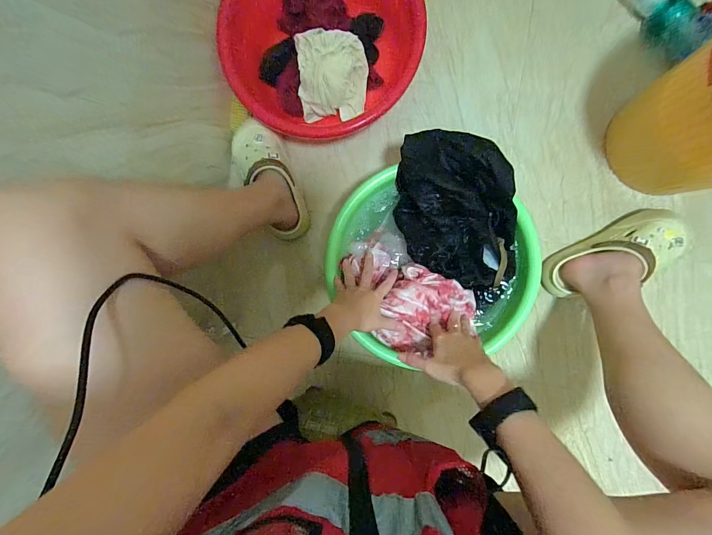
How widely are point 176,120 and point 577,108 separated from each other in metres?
0.76

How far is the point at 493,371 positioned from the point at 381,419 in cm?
37.6

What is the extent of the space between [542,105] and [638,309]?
429mm

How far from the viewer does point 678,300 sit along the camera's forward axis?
0.64 m

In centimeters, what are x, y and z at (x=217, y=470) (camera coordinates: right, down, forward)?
(-10.6, 15.5, 25.1)

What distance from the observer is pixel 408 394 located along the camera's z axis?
0.72 metres

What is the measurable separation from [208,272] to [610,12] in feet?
2.97

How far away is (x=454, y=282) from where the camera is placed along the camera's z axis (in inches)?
21.79

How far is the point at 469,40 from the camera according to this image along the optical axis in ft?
2.23

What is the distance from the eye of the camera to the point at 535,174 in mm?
671

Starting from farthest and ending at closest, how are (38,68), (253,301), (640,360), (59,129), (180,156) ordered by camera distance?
(253,301) → (180,156) → (640,360) → (59,129) → (38,68)

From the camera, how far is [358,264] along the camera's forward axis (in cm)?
60.7

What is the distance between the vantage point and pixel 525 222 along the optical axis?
55.2cm

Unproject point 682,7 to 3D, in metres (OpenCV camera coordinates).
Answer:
(0.571, -0.453, 0.574)

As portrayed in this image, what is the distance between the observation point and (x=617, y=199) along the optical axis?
65.3 centimetres

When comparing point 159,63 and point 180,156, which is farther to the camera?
point 180,156

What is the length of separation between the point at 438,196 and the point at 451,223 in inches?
2.04

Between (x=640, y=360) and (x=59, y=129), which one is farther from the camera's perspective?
(x=640, y=360)

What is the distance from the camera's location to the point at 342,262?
1.967ft

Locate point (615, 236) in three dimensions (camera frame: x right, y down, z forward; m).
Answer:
(0.484, -0.058, 0.613)

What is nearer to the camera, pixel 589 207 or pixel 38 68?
pixel 38 68

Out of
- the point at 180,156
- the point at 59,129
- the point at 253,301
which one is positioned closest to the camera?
the point at 59,129

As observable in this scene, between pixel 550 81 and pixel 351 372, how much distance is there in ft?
2.42
